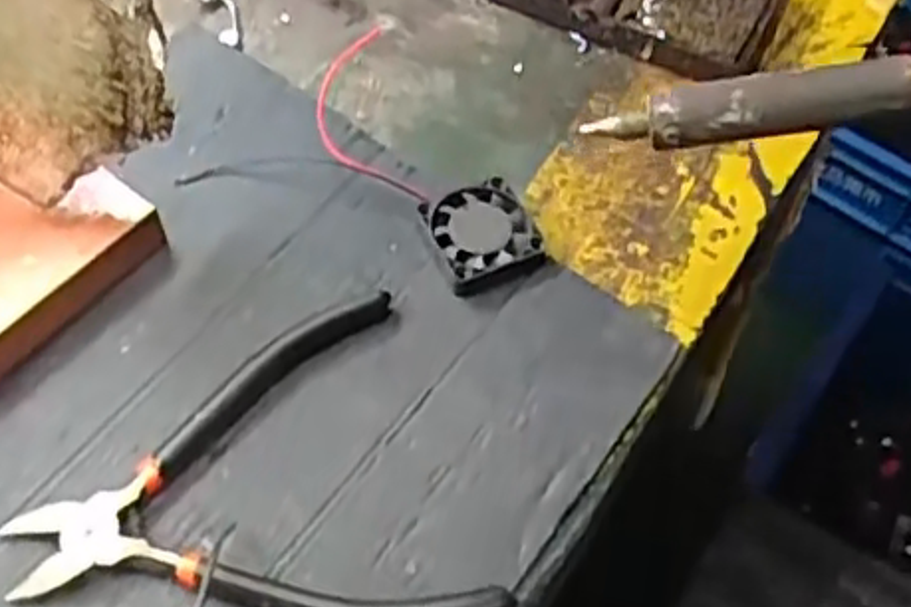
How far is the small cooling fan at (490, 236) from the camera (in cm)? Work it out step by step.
Opposite edges: (462, 187), (505, 280)
True span ≈ 4.0 cm
Apparent span = √((505 − 462)² + (280 − 187)²) = 102 px
Focal length ≈ 1110 px
Distance from the camera = focal length × true span ÷ apparent span = 1110 × 4.0 ÷ 102 = 43.5 cm
